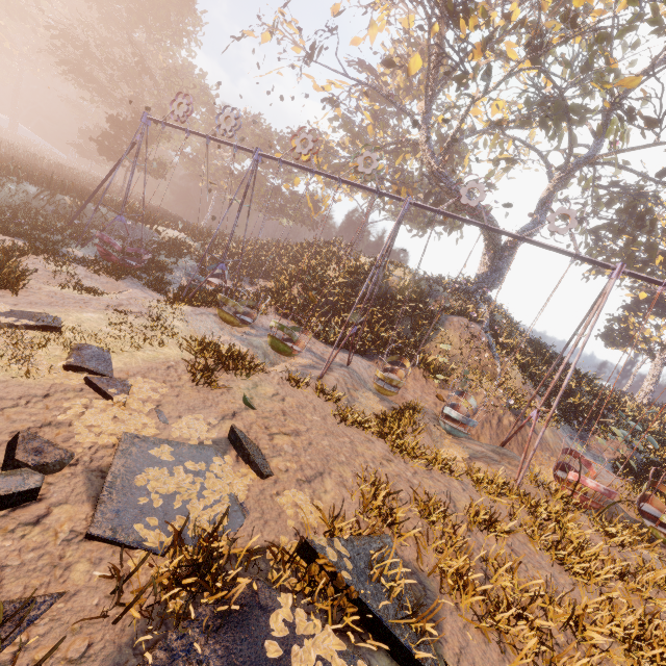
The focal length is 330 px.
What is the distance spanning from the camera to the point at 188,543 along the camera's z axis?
3.70 meters

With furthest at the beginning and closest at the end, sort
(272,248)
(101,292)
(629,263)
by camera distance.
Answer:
(629,263) → (272,248) → (101,292)

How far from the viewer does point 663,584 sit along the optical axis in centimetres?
671

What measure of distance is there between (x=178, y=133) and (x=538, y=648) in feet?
206

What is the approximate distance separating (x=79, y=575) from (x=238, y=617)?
150cm

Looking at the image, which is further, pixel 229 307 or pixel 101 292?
pixel 229 307

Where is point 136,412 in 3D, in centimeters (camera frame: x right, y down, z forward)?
(-320, 130, 543)

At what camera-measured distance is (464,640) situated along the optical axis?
3920 mm

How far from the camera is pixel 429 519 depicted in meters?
5.63

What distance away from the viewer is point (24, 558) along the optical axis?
3.00 m

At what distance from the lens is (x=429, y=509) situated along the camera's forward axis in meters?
5.69

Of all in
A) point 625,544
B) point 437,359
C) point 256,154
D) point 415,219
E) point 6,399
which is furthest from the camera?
point 415,219

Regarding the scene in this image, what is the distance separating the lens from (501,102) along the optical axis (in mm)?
21734

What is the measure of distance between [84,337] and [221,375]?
2917 mm

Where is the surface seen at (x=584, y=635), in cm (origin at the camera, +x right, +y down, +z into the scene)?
(343, 413, 455)

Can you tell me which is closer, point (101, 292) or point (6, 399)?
point (6, 399)

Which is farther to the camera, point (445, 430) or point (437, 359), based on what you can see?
point (437, 359)

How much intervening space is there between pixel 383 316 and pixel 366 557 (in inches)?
555

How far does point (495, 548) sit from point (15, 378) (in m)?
8.33

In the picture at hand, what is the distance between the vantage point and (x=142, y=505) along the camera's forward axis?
3.83 metres

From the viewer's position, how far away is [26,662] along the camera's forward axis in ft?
7.92

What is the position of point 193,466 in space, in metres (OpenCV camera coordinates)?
(-1.95, 1.86, 4.64)

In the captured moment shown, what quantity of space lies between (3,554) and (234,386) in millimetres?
4824
